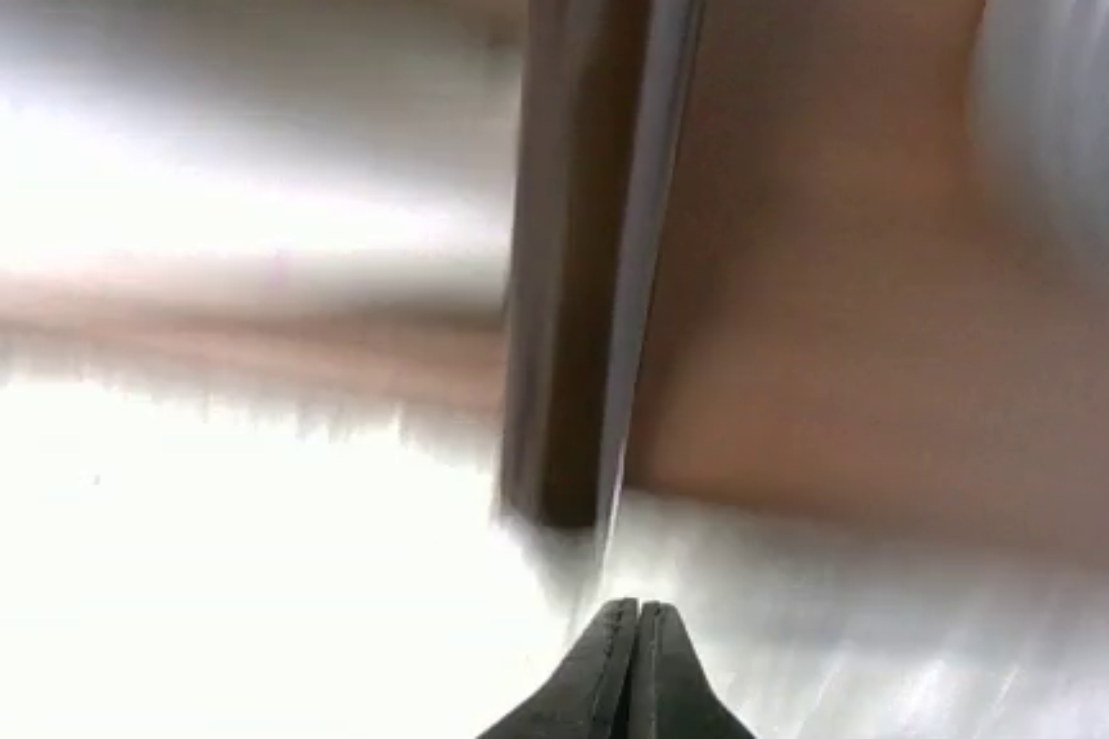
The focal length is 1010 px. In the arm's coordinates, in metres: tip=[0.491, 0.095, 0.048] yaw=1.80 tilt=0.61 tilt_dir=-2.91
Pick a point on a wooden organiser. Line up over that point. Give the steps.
Wooden organiser: at (868, 357)
Spot straight below the gripper: (645, 563)
Error right in the picture ≈ 0.037 m
Error up in the picture ≈ 0.036 m
Picture right, in the arm's axes = (cos(yaw), sin(yaw)) = (cos(1.80), sin(1.80)) = (-0.227, 0.974)
Picture up, in the arm's axes = (-sin(yaw), cos(yaw)) = (-0.974, -0.227)
Move = error right * picture right + error up * picture up = 0.037 * (-0.227, 0.974) + 0.036 * (-0.974, -0.227) = (-0.043, 0.028) m
Target = tip + move = (0.491, 0.095) + (-0.043, 0.028) = (0.448, 0.123) m
Length of the move = sqrt((-0.043)^2 + 0.028^2) = 0.051 m
Lined up before the move (within 0.02 m)? 0.051 >= 0.02, so no
